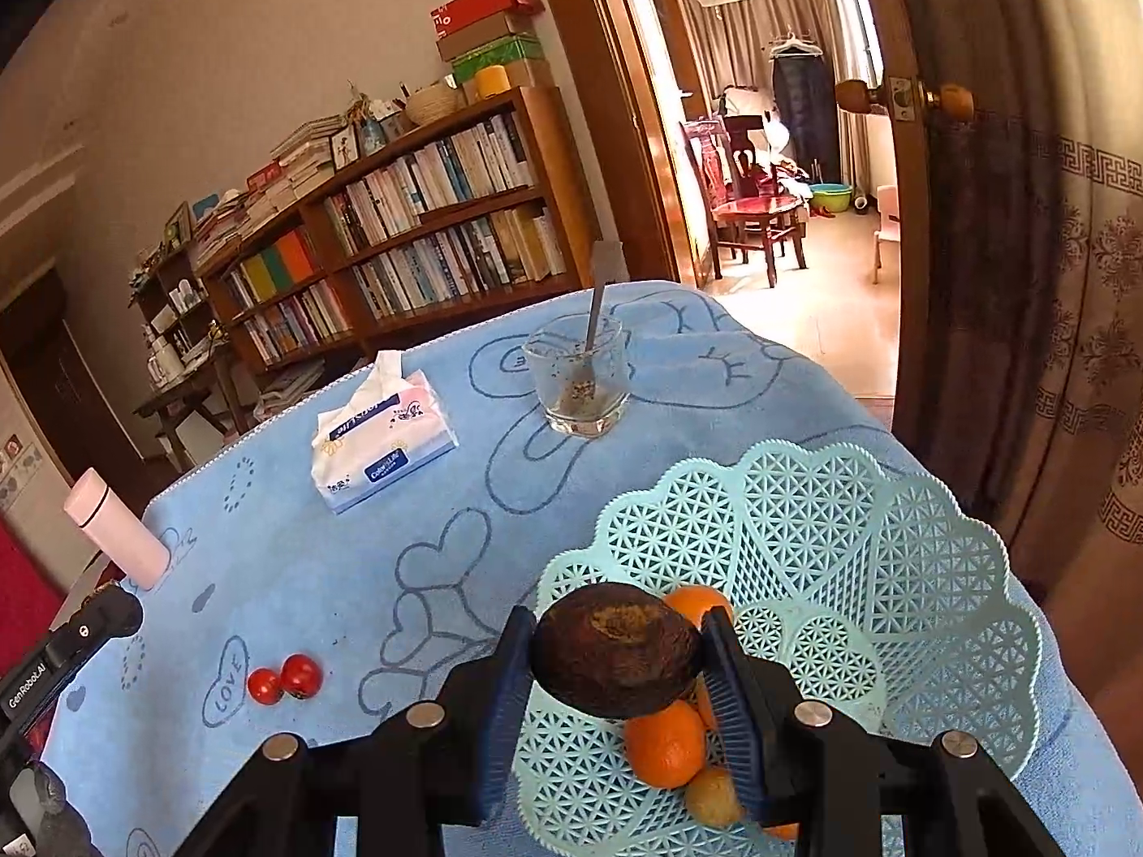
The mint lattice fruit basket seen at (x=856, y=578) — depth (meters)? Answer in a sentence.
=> The distance from the camera to the mint lattice fruit basket seen at (x=856, y=578) is 0.217 m.
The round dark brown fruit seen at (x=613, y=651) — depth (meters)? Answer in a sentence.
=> The distance from the camera to the round dark brown fruit seen at (x=613, y=651) is 0.104 m.
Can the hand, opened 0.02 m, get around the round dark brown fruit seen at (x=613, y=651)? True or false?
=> False.
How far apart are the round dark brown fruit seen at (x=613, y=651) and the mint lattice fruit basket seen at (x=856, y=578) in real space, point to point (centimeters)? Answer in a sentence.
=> Taking depth into account, the round dark brown fruit seen at (x=613, y=651) and the mint lattice fruit basket seen at (x=856, y=578) are 16.2 cm apart.
